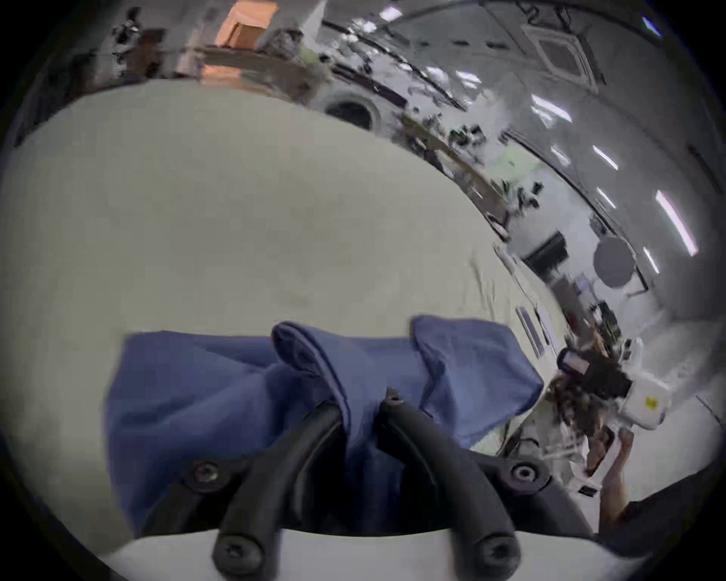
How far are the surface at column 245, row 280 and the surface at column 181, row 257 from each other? 6.1 cm
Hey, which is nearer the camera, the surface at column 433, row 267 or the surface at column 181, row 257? the surface at column 181, row 257
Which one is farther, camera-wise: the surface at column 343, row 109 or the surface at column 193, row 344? the surface at column 343, row 109
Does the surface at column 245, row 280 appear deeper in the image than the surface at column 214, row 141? no
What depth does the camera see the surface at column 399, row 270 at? 28.5 cm
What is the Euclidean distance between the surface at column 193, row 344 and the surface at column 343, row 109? 154.5 cm
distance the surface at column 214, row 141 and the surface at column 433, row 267 41.4 cm
